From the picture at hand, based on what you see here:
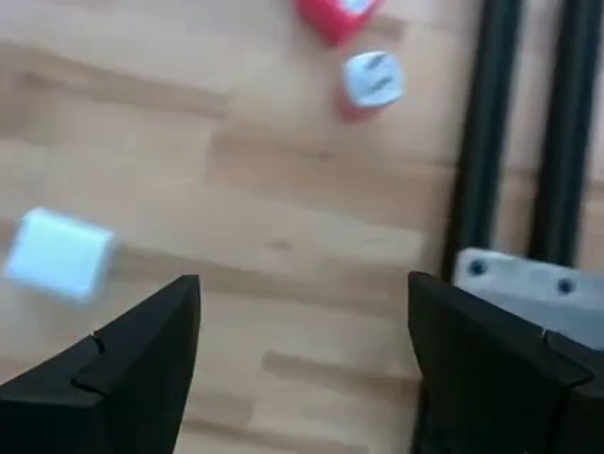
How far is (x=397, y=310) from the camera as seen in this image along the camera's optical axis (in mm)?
286

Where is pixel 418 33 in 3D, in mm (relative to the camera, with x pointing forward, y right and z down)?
(301, 74, -124)

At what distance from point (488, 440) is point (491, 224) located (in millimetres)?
222

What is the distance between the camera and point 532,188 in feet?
1.00

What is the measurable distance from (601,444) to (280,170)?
0.779 ft

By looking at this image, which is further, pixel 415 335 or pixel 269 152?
pixel 269 152

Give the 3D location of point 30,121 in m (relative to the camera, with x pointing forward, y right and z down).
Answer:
(0.259, -0.159, -0.062)

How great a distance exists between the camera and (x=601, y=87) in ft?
1.05

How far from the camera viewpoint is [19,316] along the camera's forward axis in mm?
250

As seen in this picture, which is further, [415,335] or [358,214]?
[358,214]

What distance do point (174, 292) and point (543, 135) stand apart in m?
0.29

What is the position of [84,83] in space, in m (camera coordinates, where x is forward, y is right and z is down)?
(0.265, -0.129, -0.085)

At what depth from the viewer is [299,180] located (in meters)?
0.28

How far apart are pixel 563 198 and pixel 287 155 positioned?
0.17 metres

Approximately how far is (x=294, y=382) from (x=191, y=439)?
6.7 centimetres

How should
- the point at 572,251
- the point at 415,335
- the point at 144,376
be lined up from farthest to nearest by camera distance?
1. the point at 572,251
2. the point at 415,335
3. the point at 144,376

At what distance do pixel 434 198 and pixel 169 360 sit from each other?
0.792 ft

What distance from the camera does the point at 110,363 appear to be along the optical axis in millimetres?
64

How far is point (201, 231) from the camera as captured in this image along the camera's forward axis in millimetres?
270

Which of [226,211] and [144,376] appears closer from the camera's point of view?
[144,376]

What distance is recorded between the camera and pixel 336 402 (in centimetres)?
27.6

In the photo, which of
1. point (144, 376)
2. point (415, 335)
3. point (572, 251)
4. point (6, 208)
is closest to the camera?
point (144, 376)

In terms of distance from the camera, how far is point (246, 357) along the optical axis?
26.9 centimetres
